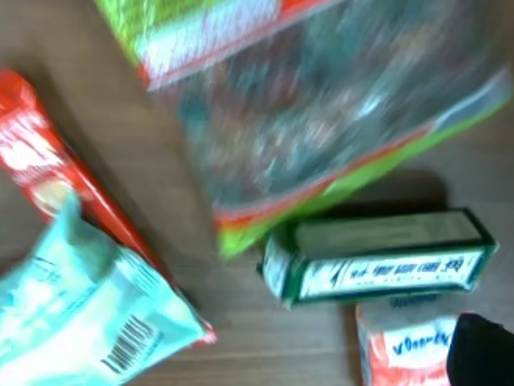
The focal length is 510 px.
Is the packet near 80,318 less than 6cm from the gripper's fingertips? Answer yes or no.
no

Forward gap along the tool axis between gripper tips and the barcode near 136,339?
About 3in.

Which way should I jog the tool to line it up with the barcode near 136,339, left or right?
Left, judging by the image.

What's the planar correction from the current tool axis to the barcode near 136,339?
You'd move 1in left and 3in down.

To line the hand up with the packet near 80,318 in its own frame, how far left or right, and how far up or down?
You'd move 2in left and 3in down.

